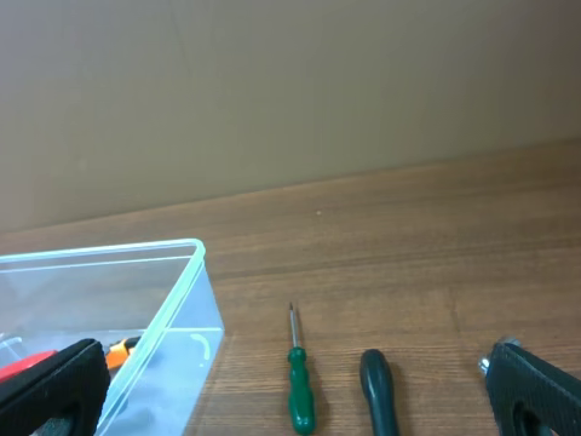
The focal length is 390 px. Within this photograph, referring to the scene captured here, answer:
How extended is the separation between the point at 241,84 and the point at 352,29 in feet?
0.568

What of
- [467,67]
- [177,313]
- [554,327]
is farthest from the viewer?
[467,67]

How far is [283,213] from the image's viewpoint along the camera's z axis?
1.845 ft

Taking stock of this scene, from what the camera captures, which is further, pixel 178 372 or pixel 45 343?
pixel 45 343

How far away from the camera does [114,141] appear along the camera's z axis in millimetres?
641

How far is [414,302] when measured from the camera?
1.175 feet

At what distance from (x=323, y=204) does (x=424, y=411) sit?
1.102 ft

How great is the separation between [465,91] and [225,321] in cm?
45.0

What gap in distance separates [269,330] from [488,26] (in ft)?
1.550

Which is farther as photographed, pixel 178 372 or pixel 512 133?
pixel 512 133

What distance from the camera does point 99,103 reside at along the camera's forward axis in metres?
0.610

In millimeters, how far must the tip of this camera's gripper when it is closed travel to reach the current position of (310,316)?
283

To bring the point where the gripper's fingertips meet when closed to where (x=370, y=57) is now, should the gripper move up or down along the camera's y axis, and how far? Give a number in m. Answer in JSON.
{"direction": "up", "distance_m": 0.256}

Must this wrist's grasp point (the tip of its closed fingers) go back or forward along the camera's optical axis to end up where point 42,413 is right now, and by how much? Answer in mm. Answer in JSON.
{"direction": "back", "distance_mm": 22}

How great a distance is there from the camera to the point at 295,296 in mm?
402

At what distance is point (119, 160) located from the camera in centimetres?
65.7

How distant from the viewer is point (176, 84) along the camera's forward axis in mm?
583

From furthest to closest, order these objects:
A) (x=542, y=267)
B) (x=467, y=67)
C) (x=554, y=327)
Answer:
(x=467, y=67)
(x=542, y=267)
(x=554, y=327)

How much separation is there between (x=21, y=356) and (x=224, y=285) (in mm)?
222

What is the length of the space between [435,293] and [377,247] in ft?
0.316

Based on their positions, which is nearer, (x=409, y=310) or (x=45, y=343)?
(x=409, y=310)

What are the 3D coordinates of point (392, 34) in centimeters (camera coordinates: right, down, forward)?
(13.7, -24.6, 52.0)

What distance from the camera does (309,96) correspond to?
22.58 inches

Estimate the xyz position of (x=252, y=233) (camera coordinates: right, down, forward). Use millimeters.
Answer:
(-51, 21, 537)

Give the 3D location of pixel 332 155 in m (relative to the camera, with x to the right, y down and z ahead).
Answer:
(0.066, -0.098, 0.618)

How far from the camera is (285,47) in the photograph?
1.778 feet

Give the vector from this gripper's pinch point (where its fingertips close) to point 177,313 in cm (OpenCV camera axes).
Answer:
(-7.9, 3.1, 17.6)
